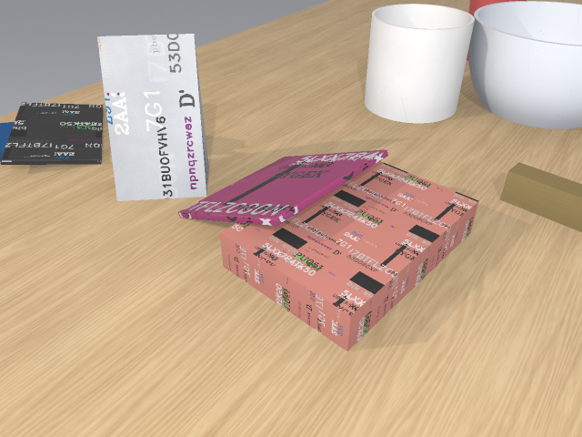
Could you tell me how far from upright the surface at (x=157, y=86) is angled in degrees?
22
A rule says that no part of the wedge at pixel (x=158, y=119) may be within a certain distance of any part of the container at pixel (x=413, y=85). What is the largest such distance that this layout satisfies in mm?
183
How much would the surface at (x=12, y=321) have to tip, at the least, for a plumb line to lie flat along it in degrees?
90
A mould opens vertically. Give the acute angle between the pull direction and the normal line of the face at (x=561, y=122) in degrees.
57
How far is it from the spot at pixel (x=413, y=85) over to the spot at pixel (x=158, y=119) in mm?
234
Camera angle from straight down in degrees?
54
